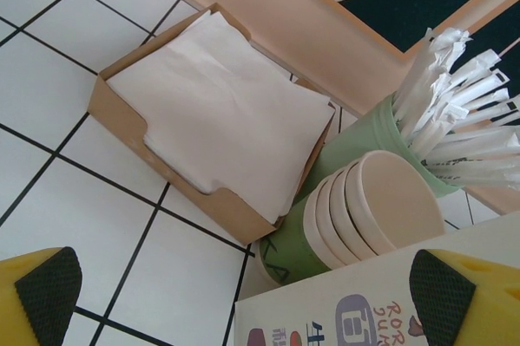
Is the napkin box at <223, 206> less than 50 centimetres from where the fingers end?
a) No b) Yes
b
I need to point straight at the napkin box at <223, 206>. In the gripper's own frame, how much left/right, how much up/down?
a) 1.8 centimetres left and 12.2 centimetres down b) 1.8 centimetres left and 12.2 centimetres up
a
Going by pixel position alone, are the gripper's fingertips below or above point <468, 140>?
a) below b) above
a
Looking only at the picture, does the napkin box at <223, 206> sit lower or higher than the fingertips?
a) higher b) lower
a
